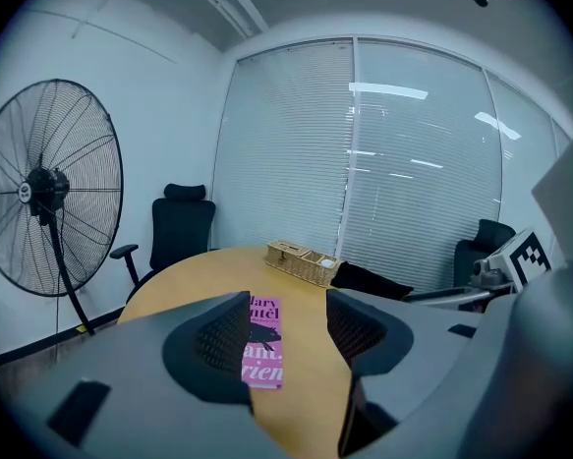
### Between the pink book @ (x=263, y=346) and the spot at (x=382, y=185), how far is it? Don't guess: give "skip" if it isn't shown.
878 mm

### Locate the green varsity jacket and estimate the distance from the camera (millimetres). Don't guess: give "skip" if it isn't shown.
skip

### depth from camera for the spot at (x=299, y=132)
823 mm

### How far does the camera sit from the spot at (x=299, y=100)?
779 mm

